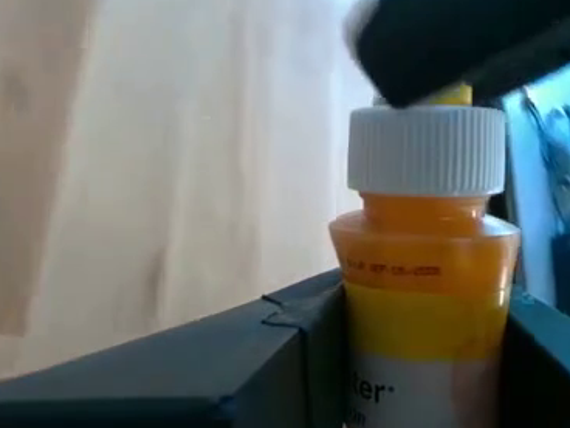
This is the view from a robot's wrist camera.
- Which is more close to camera, the surface at (144, 230) or the surface at (220, 151)?
- The surface at (144, 230), it seems.
- How far away from the viewer does the surface at (336, 424) sit? Give it in meters.
- Roughly 0.082 meters.
- distance camera the surface at (367, 355)
Give it in meters.
- It's 0.084 meters away.
- Depth of the surface at (8, 53) from the viewer? Give it in meters.
- 0.192 meters, roughly.
- Find the depth of the surface at (563, 281). Give it in meters.
- About 2.484 meters.
